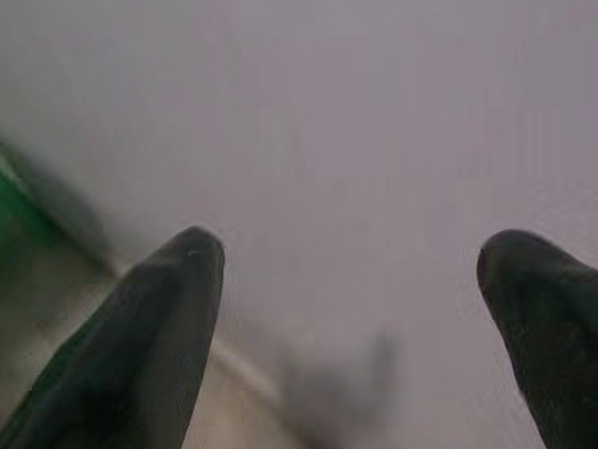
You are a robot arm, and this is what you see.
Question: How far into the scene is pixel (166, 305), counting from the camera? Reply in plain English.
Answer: In this image, the depth of pixel (166, 305) is roughly 0.070 m.

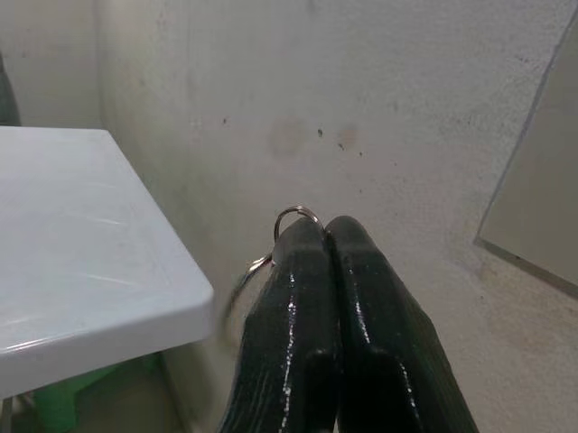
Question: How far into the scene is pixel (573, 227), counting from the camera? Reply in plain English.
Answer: In this image, the depth of pixel (573, 227) is roughly 0.167 m.

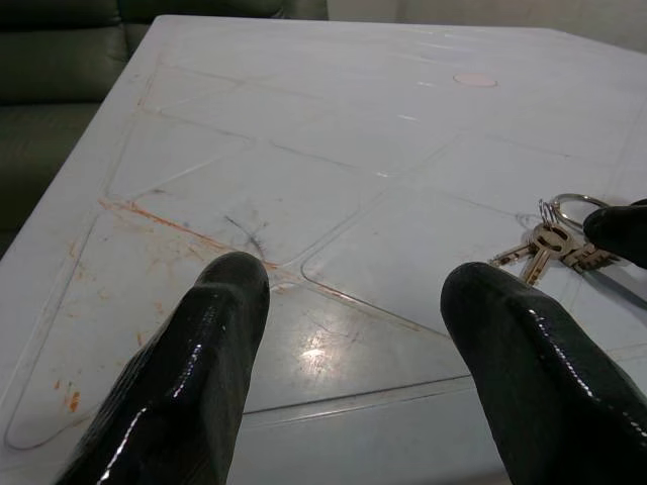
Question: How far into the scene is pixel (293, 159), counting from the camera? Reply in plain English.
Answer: In this image, the depth of pixel (293, 159) is roughly 0.287 m.

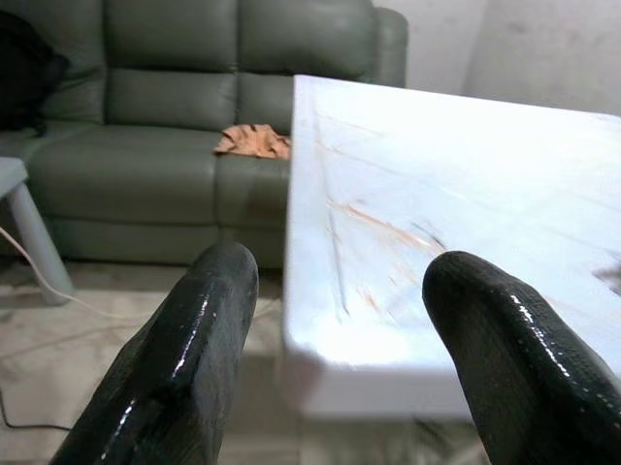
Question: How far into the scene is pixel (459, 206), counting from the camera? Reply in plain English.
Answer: In this image, the depth of pixel (459, 206) is roughly 0.383 m.

